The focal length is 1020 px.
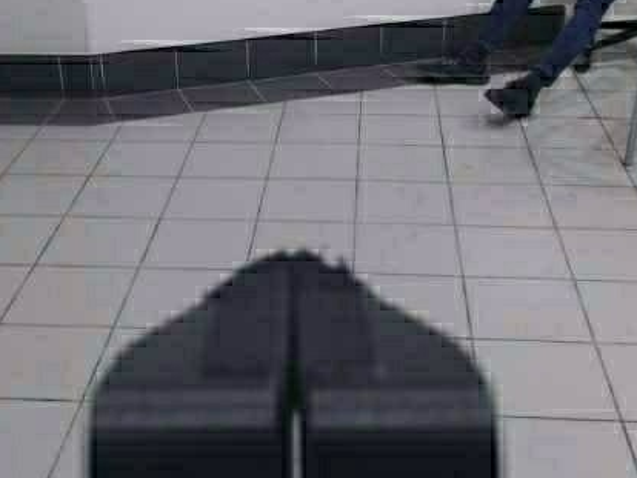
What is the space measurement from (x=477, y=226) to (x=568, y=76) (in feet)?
3.822

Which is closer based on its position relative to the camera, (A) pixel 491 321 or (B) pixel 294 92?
(A) pixel 491 321

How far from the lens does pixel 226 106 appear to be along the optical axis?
3.403 m

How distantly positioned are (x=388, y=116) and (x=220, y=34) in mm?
654

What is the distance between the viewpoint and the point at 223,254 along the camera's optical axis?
2575 millimetres

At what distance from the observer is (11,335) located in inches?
89.83

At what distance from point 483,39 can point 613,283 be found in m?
1.360

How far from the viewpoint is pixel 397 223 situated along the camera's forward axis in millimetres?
2693

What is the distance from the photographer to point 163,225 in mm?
2716

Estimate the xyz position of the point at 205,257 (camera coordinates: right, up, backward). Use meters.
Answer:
(-0.284, -0.046, -2.562)

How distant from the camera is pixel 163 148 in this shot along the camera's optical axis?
3.126 meters

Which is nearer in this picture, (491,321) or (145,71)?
(491,321)

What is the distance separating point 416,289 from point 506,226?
1.306ft

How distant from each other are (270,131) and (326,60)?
0.530m

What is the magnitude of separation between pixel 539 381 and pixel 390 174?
99.9 centimetres

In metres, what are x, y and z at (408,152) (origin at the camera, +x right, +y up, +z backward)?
(0.271, 0.260, -3.076)

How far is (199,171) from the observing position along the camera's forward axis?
2.985 meters

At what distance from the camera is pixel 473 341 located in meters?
2.224

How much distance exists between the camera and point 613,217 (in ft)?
8.889

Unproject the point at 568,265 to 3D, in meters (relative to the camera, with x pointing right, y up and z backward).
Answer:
(0.612, -0.064, -2.505)
